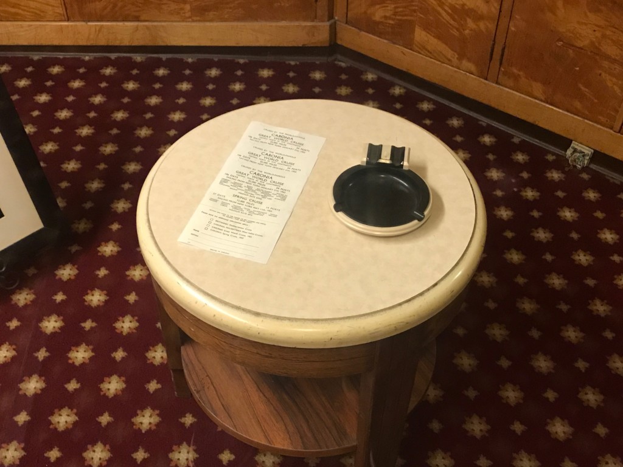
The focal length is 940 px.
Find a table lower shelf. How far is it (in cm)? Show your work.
Location: (282, 404)
Edge pixels: (190, 391), (411, 408)
Span in pixels = √((411 − 190)² + (408 − 391)²) = 222 px
Physical span ≈ 36.2 cm
Depth = focal length × physical span ÷ span in pixels = 940 × 36.2 ÷ 222 = 153.3 cm
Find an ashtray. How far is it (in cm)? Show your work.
Location: (382, 193)
Edge pixels: (333, 191), (431, 196)
Span in pixels = √((431 − 333)² + (196 − 191)²) = 98 px
Physical span ≈ 14.4 cm
Depth = focal length × physical span ÷ span in pixels = 940 × 14.4 ÷ 98 = 138.1 cm
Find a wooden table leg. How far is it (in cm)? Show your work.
Location: (173, 347)
Edge pixels: (155, 283), (184, 396)
Span in pixels = √((184 − 155)² + (396 − 283)²) = 117 px
Physical span ≈ 19.5 cm
Depth = focal length × physical span ÷ span in pixels = 940 × 19.5 ÷ 117 = 156.7 cm
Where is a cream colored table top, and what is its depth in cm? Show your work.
Location: (314, 239)
Edge pixels: (139, 230), (483, 239)
Span in pixels = √((483 − 139)² + (239 − 230)²) = 344 px
Physical span ≈ 48.2 cm
Depth = focal length × physical span ÷ span in pixels = 940 × 48.2 ÷ 344 = 131.7 cm
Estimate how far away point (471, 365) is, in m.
1.720
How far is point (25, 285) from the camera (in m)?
1.856
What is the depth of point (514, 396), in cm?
167.0
